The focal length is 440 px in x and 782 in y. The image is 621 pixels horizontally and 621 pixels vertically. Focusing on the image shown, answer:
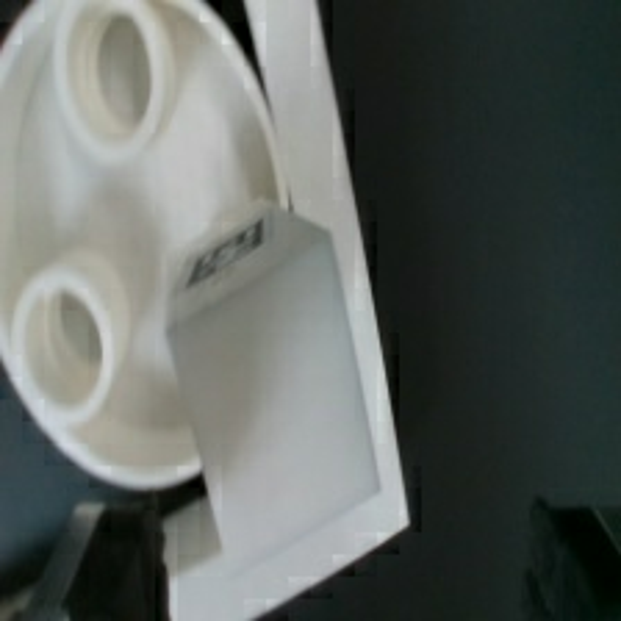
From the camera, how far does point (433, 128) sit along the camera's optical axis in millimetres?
178

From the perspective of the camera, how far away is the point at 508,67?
0.579ft

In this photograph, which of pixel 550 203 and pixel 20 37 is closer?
pixel 20 37

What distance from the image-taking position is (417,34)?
0.564 ft

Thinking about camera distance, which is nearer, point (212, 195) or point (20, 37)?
point (20, 37)

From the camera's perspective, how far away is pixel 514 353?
19.6cm

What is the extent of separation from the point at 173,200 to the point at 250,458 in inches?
3.64

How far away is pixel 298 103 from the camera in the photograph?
143mm

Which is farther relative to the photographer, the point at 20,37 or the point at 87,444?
the point at 87,444

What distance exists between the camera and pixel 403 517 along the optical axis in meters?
0.172

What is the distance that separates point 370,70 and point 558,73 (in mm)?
77

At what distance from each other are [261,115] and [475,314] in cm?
10.7

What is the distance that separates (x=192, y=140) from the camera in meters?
0.163

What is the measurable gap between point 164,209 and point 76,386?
0.049 metres

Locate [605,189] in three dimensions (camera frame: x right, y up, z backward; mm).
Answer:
(124, 28, -187)

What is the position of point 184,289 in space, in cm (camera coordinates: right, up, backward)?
(-3.3, 0.2, -10.9)

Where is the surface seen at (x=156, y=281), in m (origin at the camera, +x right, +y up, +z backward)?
(-0.062, 0.005, -0.170)

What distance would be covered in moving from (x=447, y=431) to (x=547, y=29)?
0.336 ft

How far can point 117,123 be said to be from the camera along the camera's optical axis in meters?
0.156

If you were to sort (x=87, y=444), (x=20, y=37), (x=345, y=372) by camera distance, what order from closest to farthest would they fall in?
(x=345, y=372) < (x=20, y=37) < (x=87, y=444)

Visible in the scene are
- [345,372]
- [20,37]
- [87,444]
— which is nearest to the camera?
[345,372]

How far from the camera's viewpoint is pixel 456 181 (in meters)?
0.182
